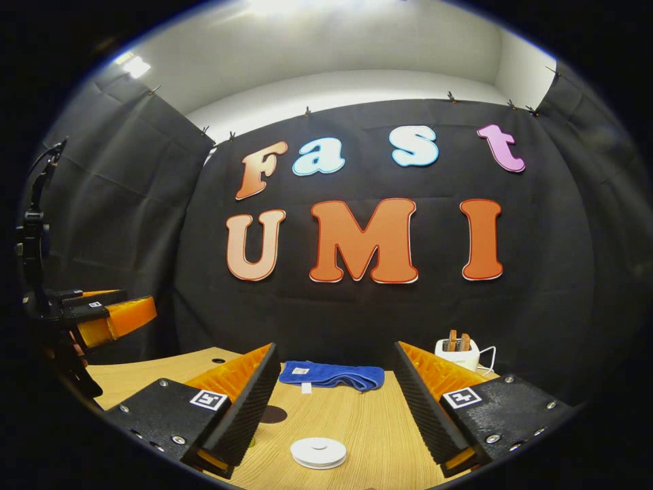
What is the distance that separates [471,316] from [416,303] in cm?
19.7

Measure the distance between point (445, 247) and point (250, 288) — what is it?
0.714 m

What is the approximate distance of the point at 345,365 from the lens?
65.1 centimetres

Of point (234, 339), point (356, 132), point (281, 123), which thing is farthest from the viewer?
point (281, 123)

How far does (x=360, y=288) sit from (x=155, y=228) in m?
0.999

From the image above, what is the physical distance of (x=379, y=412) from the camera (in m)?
0.359

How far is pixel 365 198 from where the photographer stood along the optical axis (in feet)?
2.465

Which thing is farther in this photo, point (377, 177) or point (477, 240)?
point (377, 177)

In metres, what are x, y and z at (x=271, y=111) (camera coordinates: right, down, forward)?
(-0.408, -1.090, 1.248)

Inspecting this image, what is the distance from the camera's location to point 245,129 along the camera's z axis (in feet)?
4.184

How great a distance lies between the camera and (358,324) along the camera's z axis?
0.656 metres

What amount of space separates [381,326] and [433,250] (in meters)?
0.320

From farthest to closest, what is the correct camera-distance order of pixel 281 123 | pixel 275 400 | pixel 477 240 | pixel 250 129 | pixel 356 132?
pixel 250 129
pixel 281 123
pixel 356 132
pixel 477 240
pixel 275 400

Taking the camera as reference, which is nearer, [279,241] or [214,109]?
[279,241]

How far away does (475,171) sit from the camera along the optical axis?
0.636 metres

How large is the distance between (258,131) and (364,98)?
2.378 ft

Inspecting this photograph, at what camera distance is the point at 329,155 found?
2.893ft

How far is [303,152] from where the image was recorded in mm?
935

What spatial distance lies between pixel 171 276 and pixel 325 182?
90.9 cm

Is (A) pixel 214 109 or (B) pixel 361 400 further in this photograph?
(A) pixel 214 109

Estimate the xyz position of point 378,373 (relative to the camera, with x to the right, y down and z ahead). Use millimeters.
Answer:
(165, 472, 570)

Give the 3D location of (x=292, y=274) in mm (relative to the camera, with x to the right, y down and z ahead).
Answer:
(-123, 119, 757)

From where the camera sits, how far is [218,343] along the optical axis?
30.34 inches
